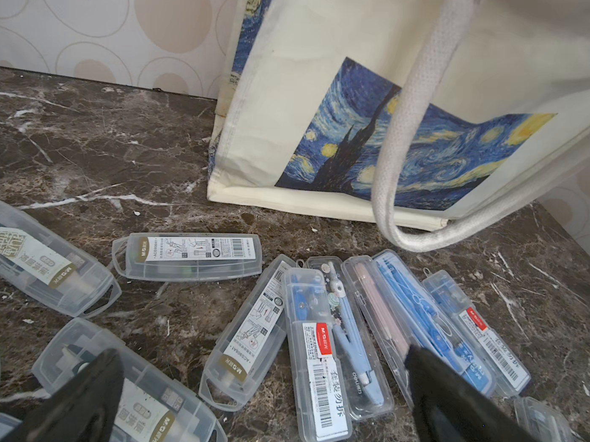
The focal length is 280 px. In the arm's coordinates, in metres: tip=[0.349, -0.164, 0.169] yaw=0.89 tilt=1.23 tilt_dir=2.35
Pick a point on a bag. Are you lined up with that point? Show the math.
Bag: at (533, 72)
Where the gripper would land if lowered straight down: (202, 426)
Error right in the picture ≈ 0.174 m
Error up in the picture ≈ 0.165 m
Picture right, in the arm's axes = (cos(yaw), sin(yaw)) = (cos(0.89), sin(0.89)) = (0.629, 0.777)
Picture up, in the arm's axes = (-sin(yaw), cos(yaw)) = (-0.777, 0.629)
Move = error right × picture right + error up × picture up = 0.174 × (0.629, 0.777) + 0.165 × (-0.777, 0.629) = (-0.019, 0.239) m
Target = tip + move = (0.349, -0.164) + (-0.019, 0.239) = (0.330, 0.075) m
Distance to move = √((-0.019)² + 0.239²) = 0.240 m
Lined up (within 0.02 m)? 0.240 ≥ 0.02, so no
